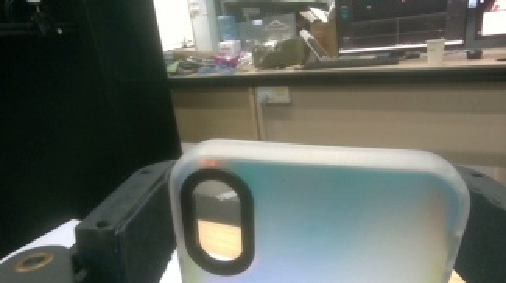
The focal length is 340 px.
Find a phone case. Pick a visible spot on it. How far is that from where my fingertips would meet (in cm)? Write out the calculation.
Where the fingertips would meet: pixel (300, 177), depth ≈ 11.2 cm
Phone case: pixel (352, 212), depth ≈ 7.7 cm
Ahead = object depth − fingertip depth = 7.7 − 11.2 = -3.5 cm
Right of the fingertips ≈ 0.9 cm
Down from the fingertips ≈ 0.6 cm
Distance = √(ahead² + right² + down²) = √((-3.5)² + 0.9² + 0.6²) = 3.7 cm
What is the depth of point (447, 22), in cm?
155.7
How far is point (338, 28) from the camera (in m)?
1.746
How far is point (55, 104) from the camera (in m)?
1.290
